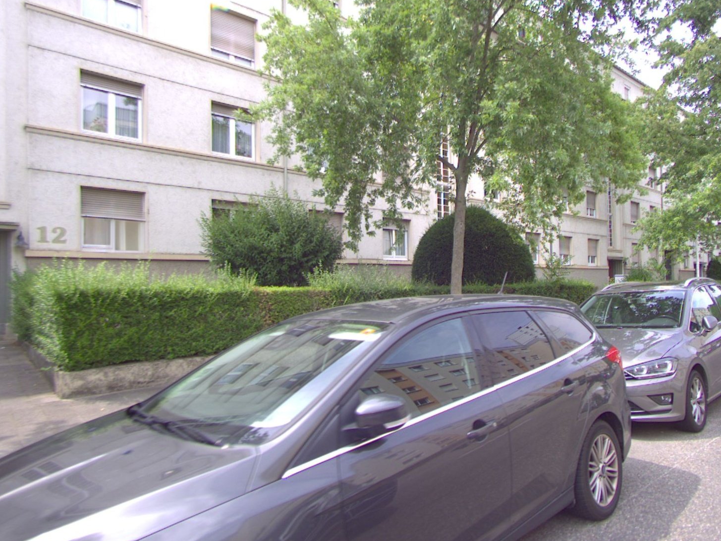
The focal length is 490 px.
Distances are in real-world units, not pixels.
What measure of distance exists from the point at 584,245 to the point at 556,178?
24.3 metres

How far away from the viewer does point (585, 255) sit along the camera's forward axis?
30.4 metres

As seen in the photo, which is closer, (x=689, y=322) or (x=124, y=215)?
(x=689, y=322)

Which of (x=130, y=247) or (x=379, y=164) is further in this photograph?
(x=130, y=247)

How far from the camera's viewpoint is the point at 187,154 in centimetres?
1498

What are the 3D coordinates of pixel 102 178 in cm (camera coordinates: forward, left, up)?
(1353, 698, 241)

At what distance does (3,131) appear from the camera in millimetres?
12361

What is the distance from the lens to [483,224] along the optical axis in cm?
1507

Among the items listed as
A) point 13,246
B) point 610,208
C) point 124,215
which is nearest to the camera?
point 13,246

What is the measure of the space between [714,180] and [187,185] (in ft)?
65.4

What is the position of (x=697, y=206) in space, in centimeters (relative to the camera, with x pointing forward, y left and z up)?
(1862, -1301, 238)

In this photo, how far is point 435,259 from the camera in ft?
50.6

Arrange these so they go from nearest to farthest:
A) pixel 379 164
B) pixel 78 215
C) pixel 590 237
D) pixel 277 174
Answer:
pixel 379 164 → pixel 78 215 → pixel 277 174 → pixel 590 237

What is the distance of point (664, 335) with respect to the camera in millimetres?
5112

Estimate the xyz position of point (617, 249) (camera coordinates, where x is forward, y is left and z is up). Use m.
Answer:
(33.39, -17.70, 1.41)

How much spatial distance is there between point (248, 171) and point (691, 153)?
25004mm

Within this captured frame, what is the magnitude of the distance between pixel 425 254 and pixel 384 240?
190 inches

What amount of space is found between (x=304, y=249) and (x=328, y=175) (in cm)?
174

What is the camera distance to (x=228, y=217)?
1166 centimetres

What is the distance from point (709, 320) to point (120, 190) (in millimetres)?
13938

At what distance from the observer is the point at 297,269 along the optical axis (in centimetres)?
1152

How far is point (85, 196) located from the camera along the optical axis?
44.1 ft

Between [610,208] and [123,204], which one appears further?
[610,208]
